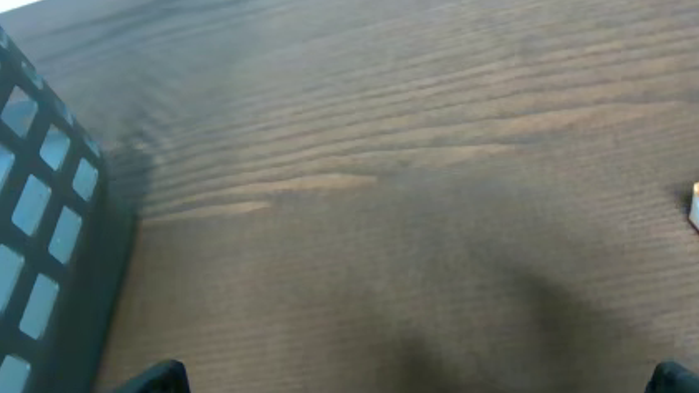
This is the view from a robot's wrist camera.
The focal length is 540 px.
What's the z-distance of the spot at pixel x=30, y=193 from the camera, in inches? The camera is separated from the spot at pixel x=30, y=193 by 9.7 inches.
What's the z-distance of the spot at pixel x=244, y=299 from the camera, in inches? The camera is separated from the spot at pixel x=244, y=299 by 10.7 inches.
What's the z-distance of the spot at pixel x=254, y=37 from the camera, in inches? The camera is separated from the spot at pixel x=254, y=37 by 16.3 inches.
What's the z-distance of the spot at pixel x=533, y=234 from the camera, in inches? The camera is separated from the spot at pixel x=533, y=234 by 9.3 inches.
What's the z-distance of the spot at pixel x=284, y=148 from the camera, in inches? The camera is separated from the spot at pixel x=284, y=148 by 12.9 inches.
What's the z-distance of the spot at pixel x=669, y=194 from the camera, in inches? The camera is separated from the spot at pixel x=669, y=194 by 8.8 inches.
